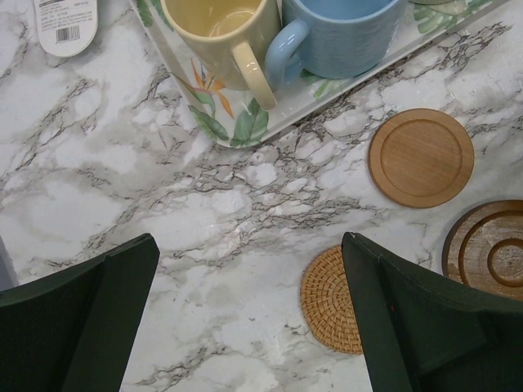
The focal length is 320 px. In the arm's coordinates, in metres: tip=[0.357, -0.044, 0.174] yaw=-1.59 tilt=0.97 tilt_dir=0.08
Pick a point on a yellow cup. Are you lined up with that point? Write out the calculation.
Yellow cup: at (220, 37)
Spot straight below the gripper: (280, 234)
Gap right in the image ≈ -0.031 m
Gap up in the image ≈ 0.136 m
Image right, in the arm's axes = (cos(yaw), sin(yaw)) = (cos(-1.59), sin(-1.59)) = (-0.019, -1.000)
Image up, in the arm's axes = (-sin(yaw), cos(yaw)) = (1.000, -0.019)
Move = gap right * image right + gap up * image up = -0.031 * (-0.019, -1.000) + 0.136 * (1.000, -0.019) = (0.137, 0.028) m
Target = tip + move = (0.357, -0.044) + (0.137, 0.028) = (0.494, -0.016) m
Distance to move = sqrt(0.137^2 + 0.028^2) = 0.140 m
Lined up (within 0.02 m)? 0.140 >= 0.02, so no
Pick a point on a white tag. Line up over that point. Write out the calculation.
White tag: at (65, 24)
Spot straight below the gripper: (280, 234)
Gap right in the image ≈ -0.217 m
Gap up in the image ≈ 0.216 m
Image right, in the arm's axes = (cos(yaw), sin(yaw)) = (cos(-1.59), sin(-1.59)) = (-0.019, -1.000)
Image up, in the arm's axes = (-sin(yaw), cos(yaw)) = (1.000, -0.019)
Move = gap right * image right + gap up * image up = -0.217 * (-0.019, -1.000) + 0.216 * (1.000, -0.019) = (0.220, 0.213) m
Target = tip + move = (0.357, -0.044) + (0.220, 0.213) = (0.577, 0.169) m
Distance to move = sqrt(0.220^2 + 0.213^2) = 0.306 m
Lined up before moving (within 0.02 m)? 0.306 >= 0.02, so no
